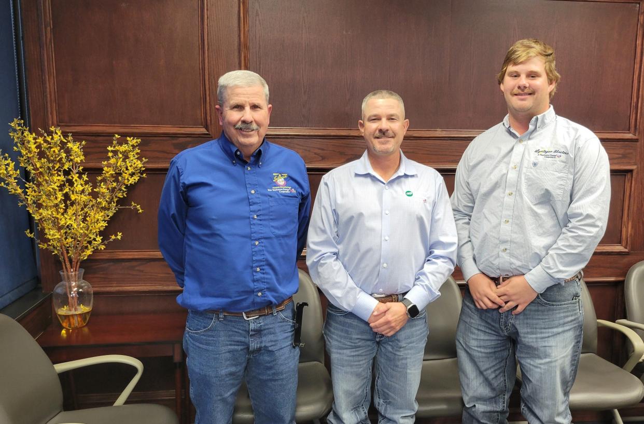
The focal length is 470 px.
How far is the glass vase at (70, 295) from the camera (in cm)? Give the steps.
Opposite edges: (73, 272), (72, 329)
Real span ≈ 27.4 cm
Span in the image = sqrt((73 - 72)^2 + (329 - 272)^2) = 57 px
Distance = focal length * real span / span in the image = 470 * 27.4 / 57 = 225.9 cm
